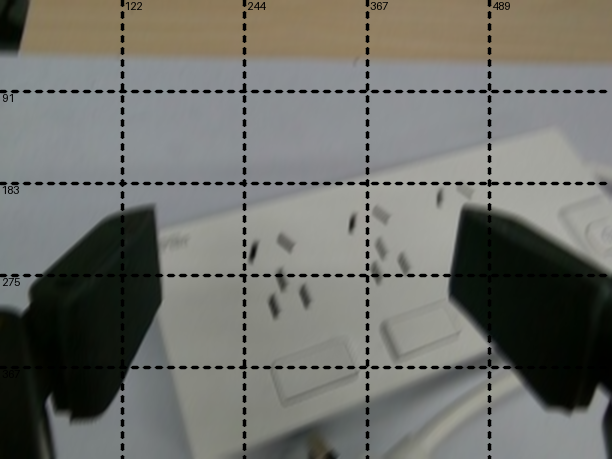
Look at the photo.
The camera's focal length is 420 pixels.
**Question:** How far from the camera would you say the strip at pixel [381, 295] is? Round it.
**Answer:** ~16 cm

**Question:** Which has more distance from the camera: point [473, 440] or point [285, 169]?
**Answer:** point [285, 169]

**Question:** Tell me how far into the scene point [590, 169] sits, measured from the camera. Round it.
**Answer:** ~23 cm

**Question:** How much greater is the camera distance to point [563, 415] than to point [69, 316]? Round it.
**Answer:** ~12 cm

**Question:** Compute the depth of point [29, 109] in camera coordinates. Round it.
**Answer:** ~20 cm

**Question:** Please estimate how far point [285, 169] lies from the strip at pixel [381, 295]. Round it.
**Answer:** ~8 cm

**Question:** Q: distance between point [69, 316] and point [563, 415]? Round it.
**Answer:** ~20 cm

